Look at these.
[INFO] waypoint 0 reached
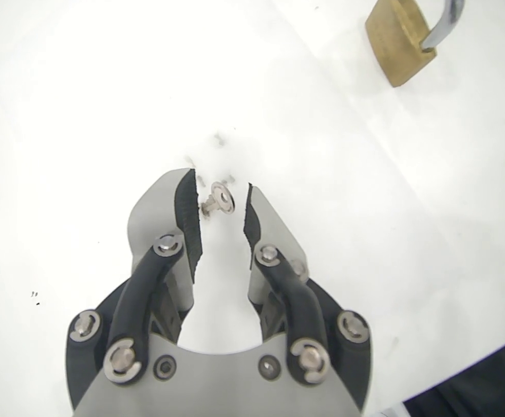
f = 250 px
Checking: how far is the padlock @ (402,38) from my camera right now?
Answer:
12.4 cm
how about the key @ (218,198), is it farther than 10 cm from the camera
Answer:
yes
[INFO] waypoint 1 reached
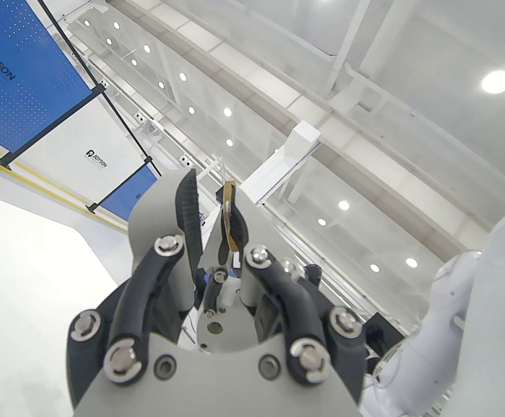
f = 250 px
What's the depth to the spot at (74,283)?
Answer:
47.5 cm
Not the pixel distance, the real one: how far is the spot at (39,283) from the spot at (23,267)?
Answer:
3.7 cm
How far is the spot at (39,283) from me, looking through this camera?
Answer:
37.9 cm
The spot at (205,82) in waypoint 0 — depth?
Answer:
15.6 cm
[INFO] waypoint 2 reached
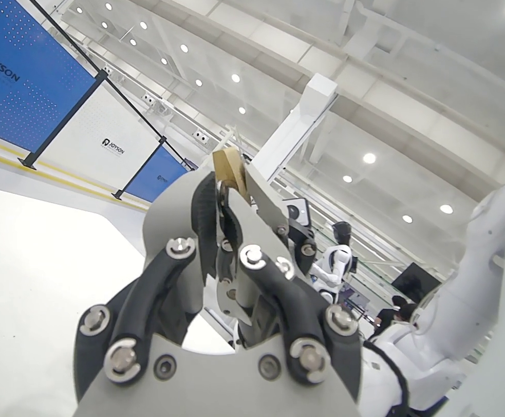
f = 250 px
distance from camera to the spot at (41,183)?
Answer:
190.0 cm
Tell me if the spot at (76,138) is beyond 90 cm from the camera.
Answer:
yes
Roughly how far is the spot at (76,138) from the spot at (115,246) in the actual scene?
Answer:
233.8 cm
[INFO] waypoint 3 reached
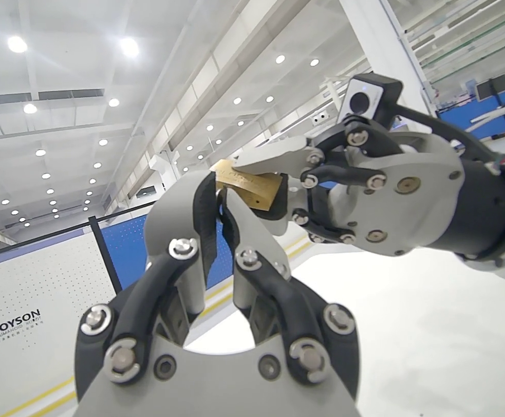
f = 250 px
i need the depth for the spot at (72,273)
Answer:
174.1 cm
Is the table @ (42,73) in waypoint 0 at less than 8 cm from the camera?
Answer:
no
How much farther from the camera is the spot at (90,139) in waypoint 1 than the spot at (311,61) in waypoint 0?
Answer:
227.2 cm
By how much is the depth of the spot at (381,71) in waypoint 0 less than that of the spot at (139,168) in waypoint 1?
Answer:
325.3 cm
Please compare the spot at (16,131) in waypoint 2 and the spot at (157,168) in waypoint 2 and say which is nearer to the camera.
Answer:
the spot at (16,131) in waypoint 2
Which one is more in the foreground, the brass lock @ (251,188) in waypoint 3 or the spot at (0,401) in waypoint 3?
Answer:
the brass lock @ (251,188) in waypoint 3
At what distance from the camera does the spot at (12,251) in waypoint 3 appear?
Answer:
151.2 cm
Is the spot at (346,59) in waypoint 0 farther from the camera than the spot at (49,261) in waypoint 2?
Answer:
no
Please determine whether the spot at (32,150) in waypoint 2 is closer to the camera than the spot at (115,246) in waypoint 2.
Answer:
no
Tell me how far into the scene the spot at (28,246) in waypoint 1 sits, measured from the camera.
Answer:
42.0 cm
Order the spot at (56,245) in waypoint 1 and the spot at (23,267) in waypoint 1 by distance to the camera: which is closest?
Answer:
the spot at (23,267) in waypoint 1
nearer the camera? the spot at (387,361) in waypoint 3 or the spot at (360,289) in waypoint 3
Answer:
the spot at (387,361) in waypoint 3
